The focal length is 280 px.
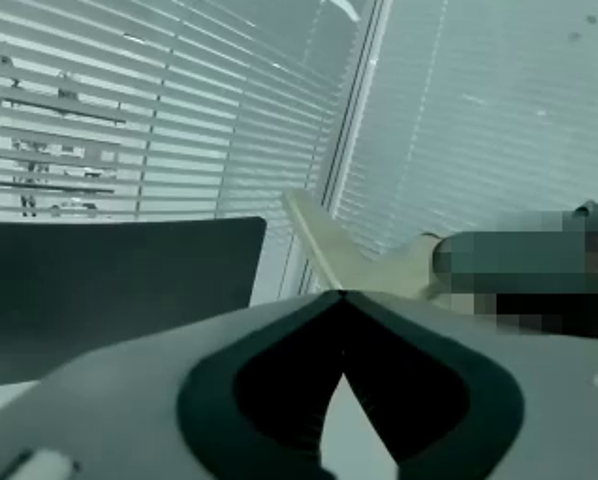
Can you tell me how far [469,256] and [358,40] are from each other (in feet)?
2.036

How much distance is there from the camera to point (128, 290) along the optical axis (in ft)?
1.221

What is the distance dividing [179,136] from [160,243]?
15.0 cm

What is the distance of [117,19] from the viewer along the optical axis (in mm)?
242

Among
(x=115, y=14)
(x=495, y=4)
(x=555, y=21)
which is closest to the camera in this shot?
(x=115, y=14)

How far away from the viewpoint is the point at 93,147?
0.303 metres

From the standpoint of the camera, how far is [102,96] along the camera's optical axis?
28.1 cm

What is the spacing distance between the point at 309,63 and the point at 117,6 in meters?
0.352

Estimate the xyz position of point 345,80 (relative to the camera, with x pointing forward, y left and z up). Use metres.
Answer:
(0.565, -0.099, 0.359)

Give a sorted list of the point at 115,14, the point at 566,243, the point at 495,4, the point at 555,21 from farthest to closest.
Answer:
the point at 495,4 → the point at 555,21 → the point at 115,14 → the point at 566,243

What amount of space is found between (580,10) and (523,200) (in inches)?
15.62

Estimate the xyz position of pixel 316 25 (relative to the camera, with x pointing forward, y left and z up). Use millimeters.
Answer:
(441, -24, 407)

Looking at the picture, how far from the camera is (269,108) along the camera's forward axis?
46.9 centimetres

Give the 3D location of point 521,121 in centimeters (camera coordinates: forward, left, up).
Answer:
(39.5, -41.3, 19.8)

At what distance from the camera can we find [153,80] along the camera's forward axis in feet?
1.026

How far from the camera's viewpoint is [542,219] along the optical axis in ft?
1.350

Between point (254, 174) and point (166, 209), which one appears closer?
point (166, 209)

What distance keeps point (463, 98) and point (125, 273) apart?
647mm

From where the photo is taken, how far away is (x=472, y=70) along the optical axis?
0.429 m

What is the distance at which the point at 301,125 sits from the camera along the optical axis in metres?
0.542

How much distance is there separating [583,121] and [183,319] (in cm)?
76.3

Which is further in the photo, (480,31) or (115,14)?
(480,31)
